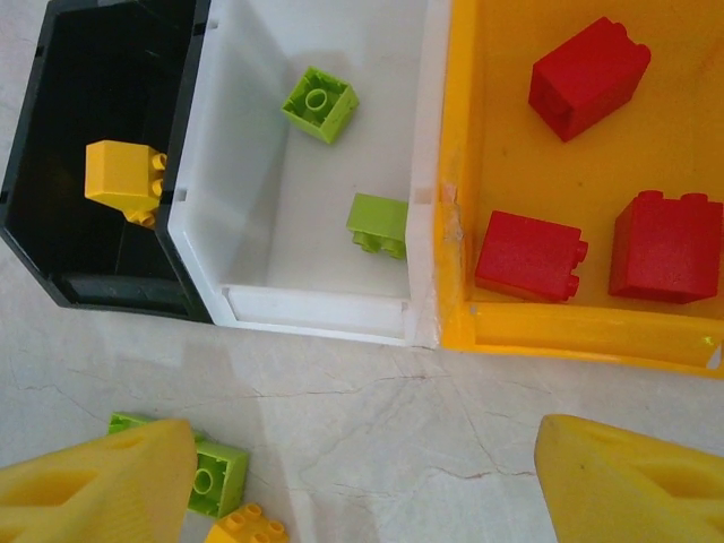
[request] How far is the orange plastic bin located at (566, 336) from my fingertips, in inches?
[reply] ~4.8 inches
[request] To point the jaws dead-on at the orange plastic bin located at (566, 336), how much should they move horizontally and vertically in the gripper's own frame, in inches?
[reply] right 3.3 inches, down 1.2 inches
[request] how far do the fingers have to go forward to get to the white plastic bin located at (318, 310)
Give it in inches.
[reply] ~4.6 inches
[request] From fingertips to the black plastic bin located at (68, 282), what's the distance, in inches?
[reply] ~9.8 inches
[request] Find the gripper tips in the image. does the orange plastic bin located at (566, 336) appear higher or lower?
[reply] higher
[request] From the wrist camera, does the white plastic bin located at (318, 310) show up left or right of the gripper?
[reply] left
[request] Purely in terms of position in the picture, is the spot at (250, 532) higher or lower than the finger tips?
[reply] lower
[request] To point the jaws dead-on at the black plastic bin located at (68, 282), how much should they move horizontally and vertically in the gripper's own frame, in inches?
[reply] left 7.0 inches, down 2.0 inches
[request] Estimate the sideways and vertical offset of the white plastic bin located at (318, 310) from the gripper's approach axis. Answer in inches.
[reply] left 0.8 inches, down 1.5 inches
